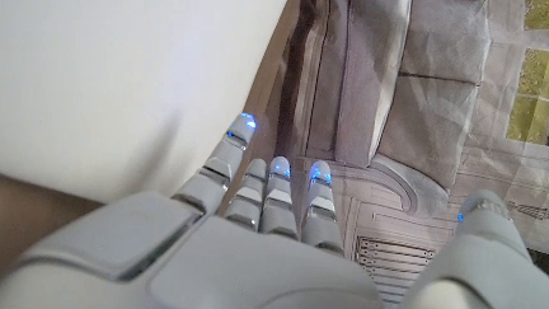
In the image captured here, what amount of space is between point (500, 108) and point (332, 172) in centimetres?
33.2

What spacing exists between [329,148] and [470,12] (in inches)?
15.09

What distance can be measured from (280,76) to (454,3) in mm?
382

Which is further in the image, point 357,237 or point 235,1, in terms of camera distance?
point 357,237

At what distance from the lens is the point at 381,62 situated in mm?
560

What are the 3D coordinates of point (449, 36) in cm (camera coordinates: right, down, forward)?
(33.2, -20.7, 50.4)

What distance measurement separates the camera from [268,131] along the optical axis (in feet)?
1.86

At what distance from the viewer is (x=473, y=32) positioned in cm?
50.0

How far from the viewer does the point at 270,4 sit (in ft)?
1.14

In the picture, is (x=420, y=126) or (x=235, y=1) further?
(x=420, y=126)

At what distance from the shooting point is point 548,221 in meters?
0.47

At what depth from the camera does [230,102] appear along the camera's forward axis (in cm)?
31.3

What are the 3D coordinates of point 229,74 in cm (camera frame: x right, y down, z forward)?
(-4.1, -7.1, 28.6)

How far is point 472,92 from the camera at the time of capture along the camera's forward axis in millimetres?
493

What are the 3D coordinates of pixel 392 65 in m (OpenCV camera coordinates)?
(0.239, -0.165, 0.550)

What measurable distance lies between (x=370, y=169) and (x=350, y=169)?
0.04 metres

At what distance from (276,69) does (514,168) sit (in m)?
0.48

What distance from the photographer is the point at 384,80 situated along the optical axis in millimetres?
559

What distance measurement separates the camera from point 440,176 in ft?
1.72

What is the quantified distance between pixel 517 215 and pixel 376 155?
0.30 meters
